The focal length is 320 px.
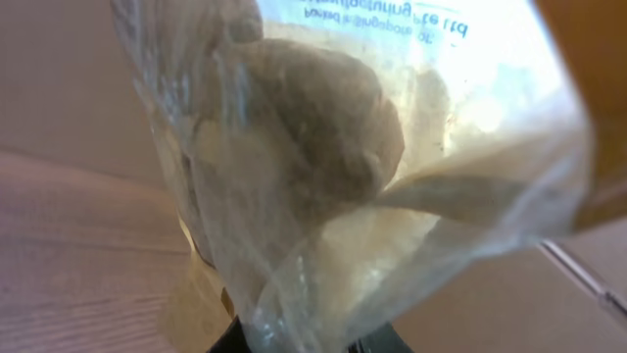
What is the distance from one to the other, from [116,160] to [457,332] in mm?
723

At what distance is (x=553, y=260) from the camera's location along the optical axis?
582 mm

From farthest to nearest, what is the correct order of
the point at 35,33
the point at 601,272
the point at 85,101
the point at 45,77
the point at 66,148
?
1. the point at 601,272
2. the point at 66,148
3. the point at 85,101
4. the point at 45,77
5. the point at 35,33

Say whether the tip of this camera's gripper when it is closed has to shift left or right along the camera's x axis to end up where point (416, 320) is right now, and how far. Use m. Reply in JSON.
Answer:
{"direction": "right", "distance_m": 0.222}

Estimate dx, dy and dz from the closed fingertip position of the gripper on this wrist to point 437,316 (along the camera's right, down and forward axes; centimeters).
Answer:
(25.9, 25.3, 54.8)

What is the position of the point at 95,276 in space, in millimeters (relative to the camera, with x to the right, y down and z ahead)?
(-274, 129, 402)

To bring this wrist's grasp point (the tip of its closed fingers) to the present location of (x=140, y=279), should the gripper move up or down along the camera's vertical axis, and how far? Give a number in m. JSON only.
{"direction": "down", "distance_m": 0.111}

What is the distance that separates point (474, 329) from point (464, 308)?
0.040 meters

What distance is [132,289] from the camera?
0.421 meters

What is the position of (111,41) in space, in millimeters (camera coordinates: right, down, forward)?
(-281, -188, 444)

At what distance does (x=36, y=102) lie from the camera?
1.475 feet

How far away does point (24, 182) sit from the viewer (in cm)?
43.0

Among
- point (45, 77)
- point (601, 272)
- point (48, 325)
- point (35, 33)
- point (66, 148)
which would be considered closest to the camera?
point (48, 325)

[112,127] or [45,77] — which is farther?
[112,127]

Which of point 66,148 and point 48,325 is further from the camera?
point 66,148

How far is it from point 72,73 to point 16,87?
6.9 cm

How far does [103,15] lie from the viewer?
0.421 m

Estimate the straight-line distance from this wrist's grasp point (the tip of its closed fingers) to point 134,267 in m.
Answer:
0.443

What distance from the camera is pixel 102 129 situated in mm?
520

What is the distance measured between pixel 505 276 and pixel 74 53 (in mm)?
807

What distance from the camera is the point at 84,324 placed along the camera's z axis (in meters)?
0.354

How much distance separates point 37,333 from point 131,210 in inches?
8.85

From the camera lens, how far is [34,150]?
479mm

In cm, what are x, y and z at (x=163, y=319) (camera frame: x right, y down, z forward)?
(-19.4, 19.0, 41.5)

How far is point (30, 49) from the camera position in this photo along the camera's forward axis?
40.8 centimetres

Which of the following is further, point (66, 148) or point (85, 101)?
point (66, 148)

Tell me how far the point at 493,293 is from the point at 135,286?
24.46 inches
